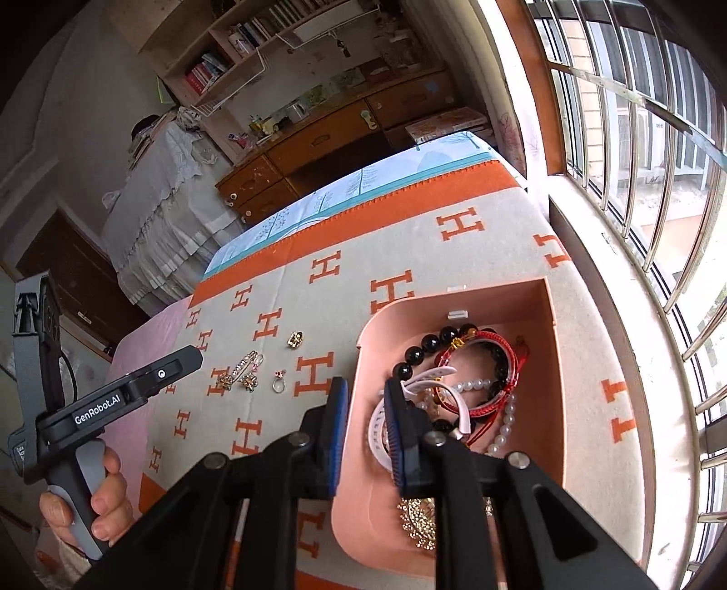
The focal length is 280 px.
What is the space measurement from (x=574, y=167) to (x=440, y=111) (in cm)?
54.0

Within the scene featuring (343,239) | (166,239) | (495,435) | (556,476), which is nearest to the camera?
(556,476)

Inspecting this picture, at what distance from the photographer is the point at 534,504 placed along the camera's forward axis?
4.5 cm

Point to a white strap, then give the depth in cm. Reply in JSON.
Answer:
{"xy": [463, 409], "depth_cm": 14.3}

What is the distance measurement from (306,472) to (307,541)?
178mm

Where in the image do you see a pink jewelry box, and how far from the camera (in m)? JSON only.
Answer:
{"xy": [557, 363], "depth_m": 0.124}

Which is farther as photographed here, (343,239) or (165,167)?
(165,167)

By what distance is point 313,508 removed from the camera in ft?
0.61

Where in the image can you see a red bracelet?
(506, 367)

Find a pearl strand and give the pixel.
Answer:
[500, 422]

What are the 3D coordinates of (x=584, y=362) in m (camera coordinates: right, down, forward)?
(0.155, 0.035, 0.149)

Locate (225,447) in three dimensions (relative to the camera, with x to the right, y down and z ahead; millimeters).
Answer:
(-162, 157, 268)

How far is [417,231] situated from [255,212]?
123.8 cm

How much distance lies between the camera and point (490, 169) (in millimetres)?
309

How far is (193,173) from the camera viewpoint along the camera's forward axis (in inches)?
44.99

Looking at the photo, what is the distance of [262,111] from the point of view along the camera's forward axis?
1.26 metres

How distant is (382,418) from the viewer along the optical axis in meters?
0.18

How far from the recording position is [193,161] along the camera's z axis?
1.12 metres

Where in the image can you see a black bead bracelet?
[411,361]

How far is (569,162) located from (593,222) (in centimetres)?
26.1

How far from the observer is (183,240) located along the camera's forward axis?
131.1 centimetres

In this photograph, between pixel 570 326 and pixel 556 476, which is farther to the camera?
pixel 570 326

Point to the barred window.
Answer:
[636,135]
